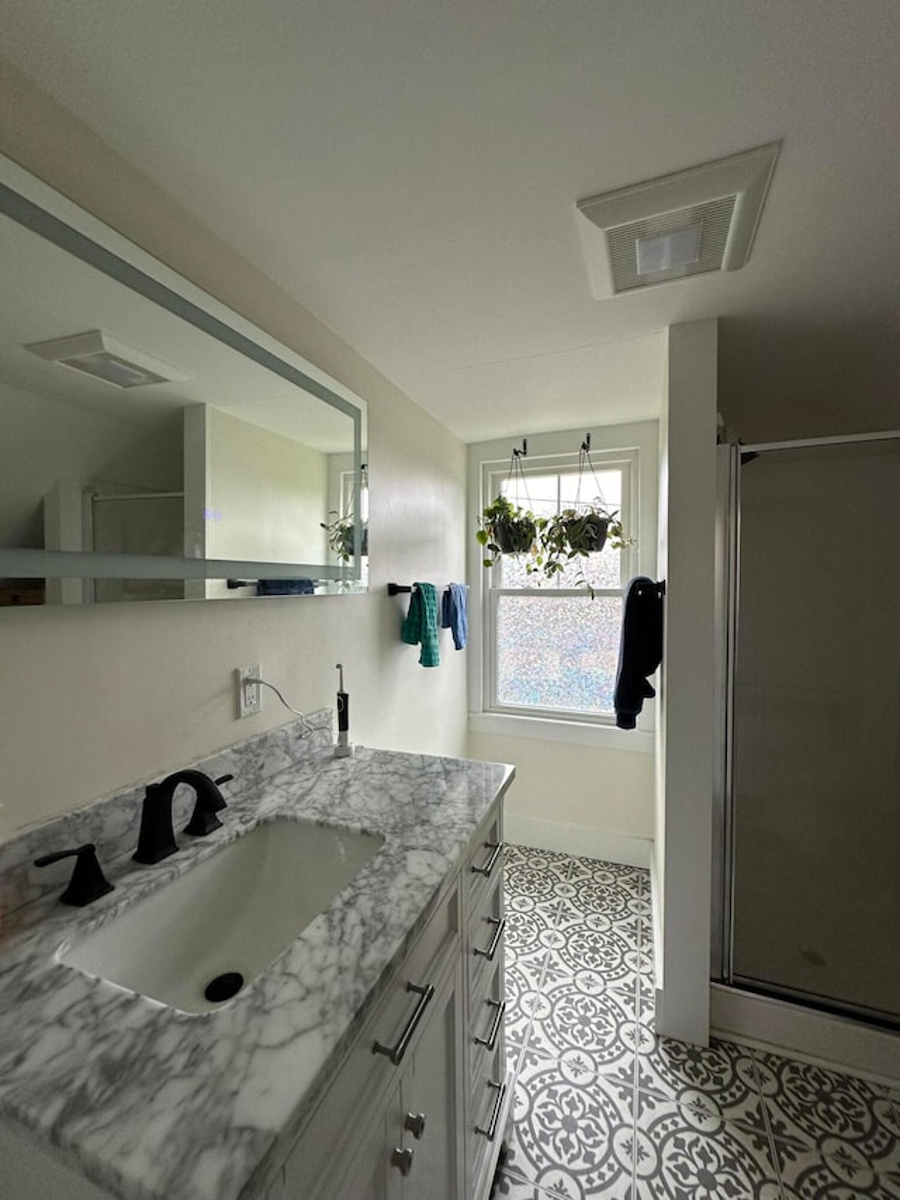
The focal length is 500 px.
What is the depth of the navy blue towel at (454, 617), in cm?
250.2
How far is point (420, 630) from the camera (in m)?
2.074
